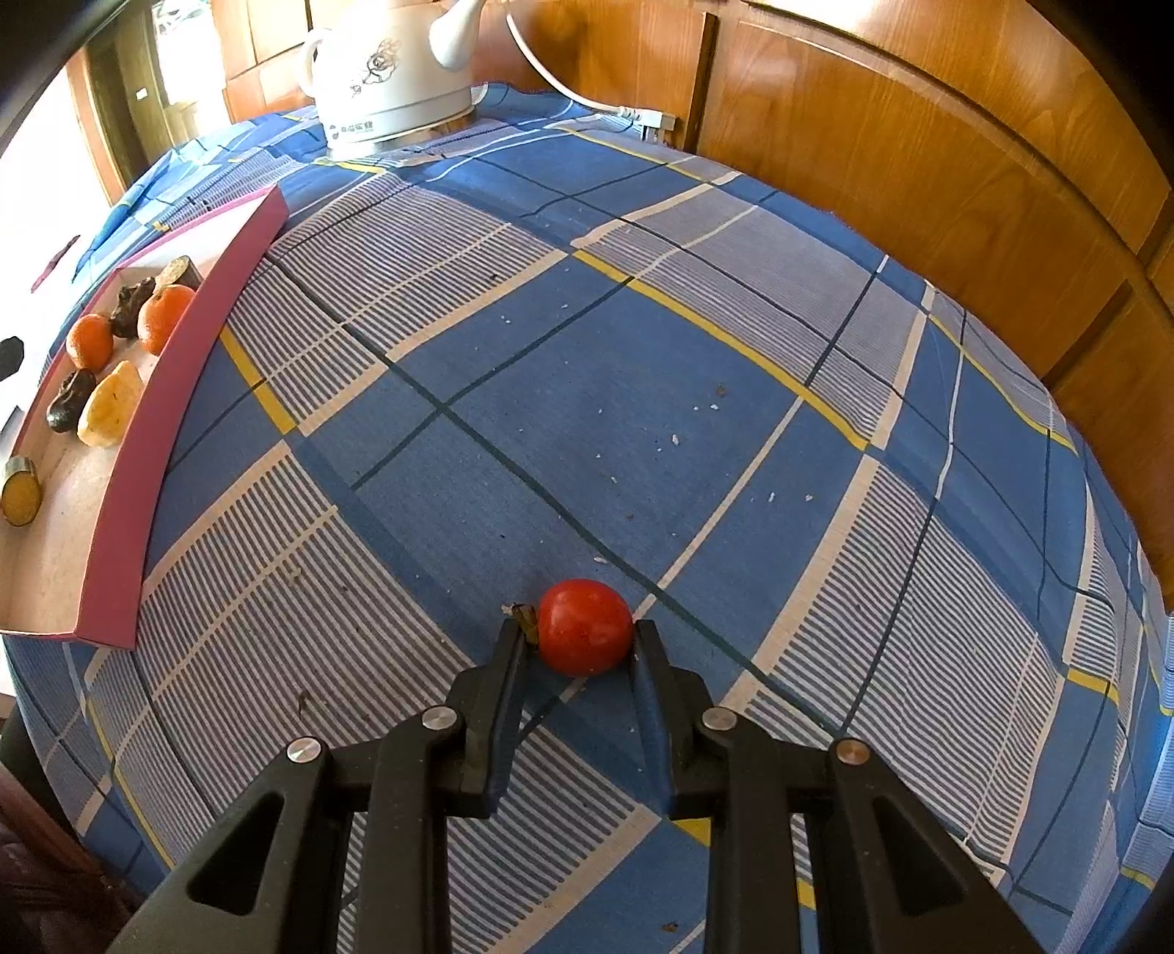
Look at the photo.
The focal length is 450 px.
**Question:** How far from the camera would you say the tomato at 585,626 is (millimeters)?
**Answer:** From the lens, the tomato at 585,626 is about 109 millimeters away.

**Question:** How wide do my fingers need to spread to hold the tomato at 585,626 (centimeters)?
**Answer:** To grasp the tomato at 585,626, the gripper must open about 2.5 centimeters.

